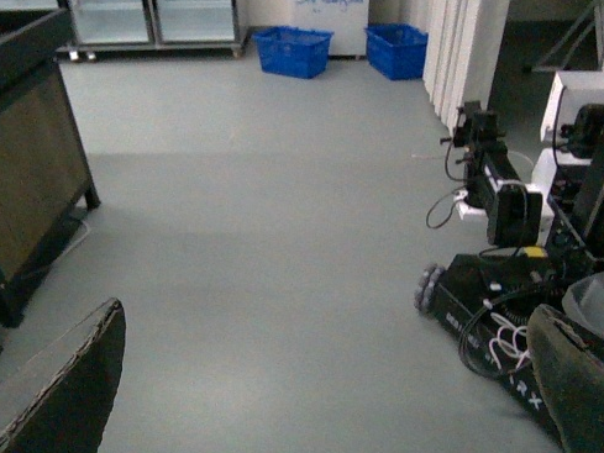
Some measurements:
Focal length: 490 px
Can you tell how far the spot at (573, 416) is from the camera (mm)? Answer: Approximately 89 mm.
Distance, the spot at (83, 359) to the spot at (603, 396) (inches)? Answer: Approximately 3.4 in.
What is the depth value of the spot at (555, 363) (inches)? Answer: Approximately 3.7 in.
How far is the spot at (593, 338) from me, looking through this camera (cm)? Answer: Approximately 8.8 cm.
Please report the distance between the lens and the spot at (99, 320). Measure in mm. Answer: Approximately 89 mm.
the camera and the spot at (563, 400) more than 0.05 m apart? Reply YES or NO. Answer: YES.
